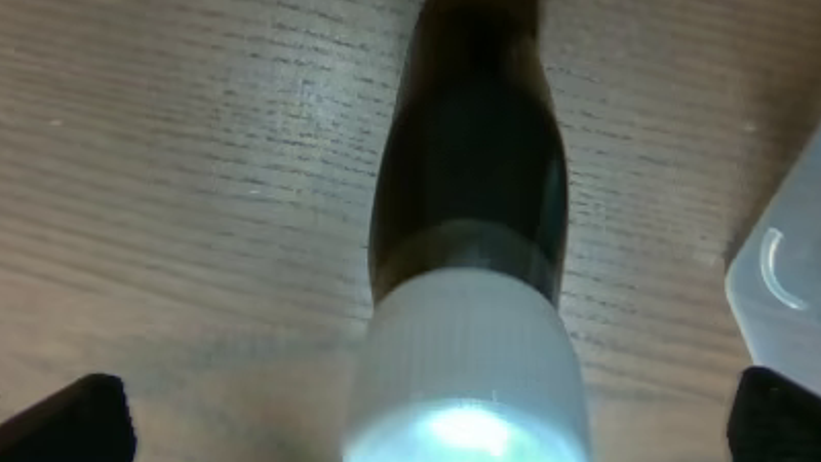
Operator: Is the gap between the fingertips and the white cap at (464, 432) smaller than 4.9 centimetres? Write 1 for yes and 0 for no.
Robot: 1
